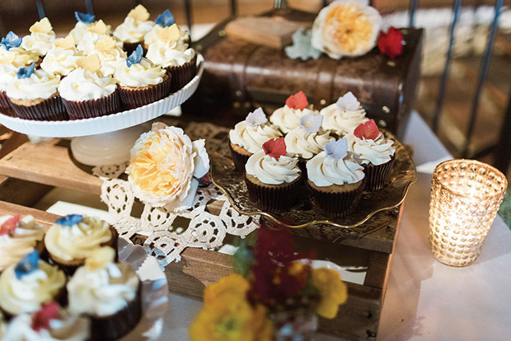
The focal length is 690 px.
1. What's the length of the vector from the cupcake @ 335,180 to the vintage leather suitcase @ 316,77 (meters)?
0.241 m.
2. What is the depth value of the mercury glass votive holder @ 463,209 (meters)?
0.709 m.
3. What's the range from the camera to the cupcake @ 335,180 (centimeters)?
69.4 cm.
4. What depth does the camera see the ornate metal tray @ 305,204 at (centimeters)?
73.9 cm.
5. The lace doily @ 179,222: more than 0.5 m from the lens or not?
Yes.
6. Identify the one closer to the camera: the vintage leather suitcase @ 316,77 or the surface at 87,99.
The surface at 87,99.
